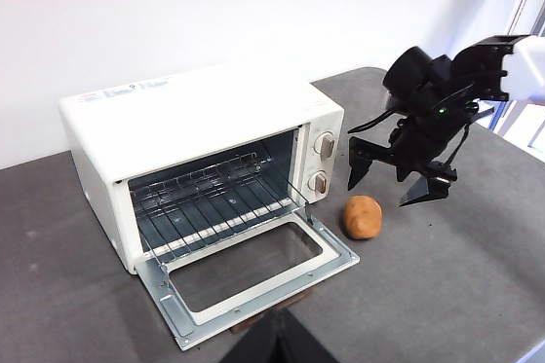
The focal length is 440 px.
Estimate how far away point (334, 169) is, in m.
0.882
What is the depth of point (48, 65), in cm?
75.1
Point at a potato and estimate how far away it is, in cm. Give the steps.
Pixel: (362, 215)
Edges: (340, 217), (382, 217)
Span in pixels = 382 − 340 = 42 px
Actual span ≈ 6.9 cm
Distance from the camera = focal length × actual span ÷ span in pixels = 440 × 6.9 ÷ 42 = 72.3 cm
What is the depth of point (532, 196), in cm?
87.1
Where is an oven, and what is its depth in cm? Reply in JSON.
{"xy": [192, 126], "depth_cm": 58.9}
